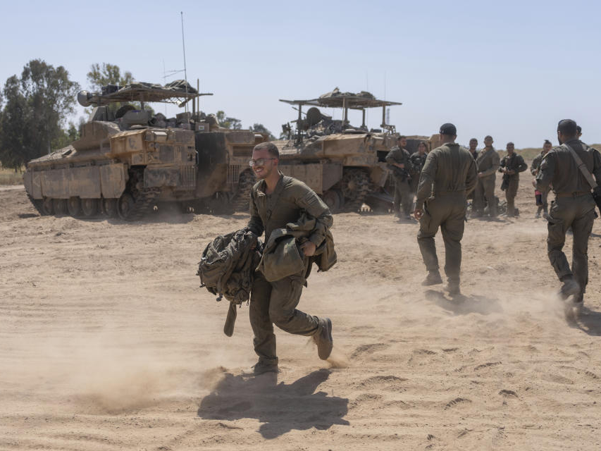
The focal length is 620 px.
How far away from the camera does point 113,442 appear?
11.5 feet

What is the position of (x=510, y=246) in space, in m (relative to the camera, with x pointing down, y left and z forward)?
(0.32, -3.26, 9.73)

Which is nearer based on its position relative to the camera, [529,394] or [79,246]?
[529,394]

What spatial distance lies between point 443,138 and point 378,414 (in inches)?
160

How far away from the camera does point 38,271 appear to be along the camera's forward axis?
844 cm

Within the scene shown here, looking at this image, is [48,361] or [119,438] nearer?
[119,438]

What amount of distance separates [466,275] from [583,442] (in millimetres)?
4604

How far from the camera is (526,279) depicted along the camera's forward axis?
7.66m

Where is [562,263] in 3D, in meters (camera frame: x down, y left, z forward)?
(0.37, -2.58, 6.17)

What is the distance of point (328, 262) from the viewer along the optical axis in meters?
4.49

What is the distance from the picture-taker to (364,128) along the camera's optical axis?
62.7 ft

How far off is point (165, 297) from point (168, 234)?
5.05 meters

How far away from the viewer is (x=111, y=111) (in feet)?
56.4

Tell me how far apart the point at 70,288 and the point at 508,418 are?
5441 mm

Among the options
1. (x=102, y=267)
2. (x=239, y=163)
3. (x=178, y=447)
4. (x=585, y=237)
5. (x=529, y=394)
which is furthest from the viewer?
(x=239, y=163)

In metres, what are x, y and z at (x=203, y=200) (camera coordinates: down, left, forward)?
(-0.71, 2.74, 17.61)

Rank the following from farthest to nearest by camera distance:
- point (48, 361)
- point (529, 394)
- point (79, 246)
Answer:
1. point (79, 246)
2. point (48, 361)
3. point (529, 394)

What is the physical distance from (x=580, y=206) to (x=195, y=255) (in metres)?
5.50

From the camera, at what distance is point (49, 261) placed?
29.8ft

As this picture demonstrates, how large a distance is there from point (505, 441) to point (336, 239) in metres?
7.55

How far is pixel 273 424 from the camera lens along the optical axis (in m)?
3.76

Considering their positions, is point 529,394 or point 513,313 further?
point 513,313

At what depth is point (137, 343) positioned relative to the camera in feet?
17.8
